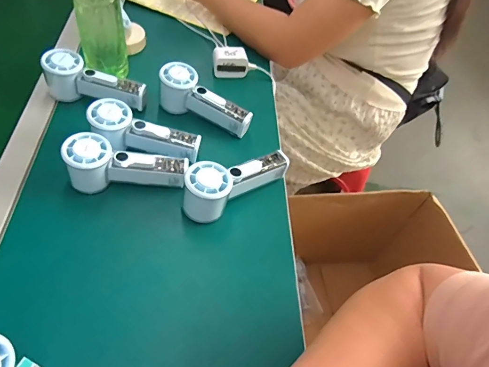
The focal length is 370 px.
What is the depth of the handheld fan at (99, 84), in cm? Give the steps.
Edge pixels: (42, 73), (146, 86)
Real size: about 16.0 cm
Apparent size = sqrt((146 - 42)^2 + (86 - 73)^2) = 105 px
Depth = focal length * real size / apparent size = 370 * 16.0 / 105 = 56.4 cm
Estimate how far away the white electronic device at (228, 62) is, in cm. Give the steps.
Edge pixels: (213, 63), (249, 63)
Real size: about 6.4 cm
Apparent size = 249 - 213 = 36 px
Depth = focal length * real size / apparent size = 370 * 6.4 / 36 = 65.8 cm
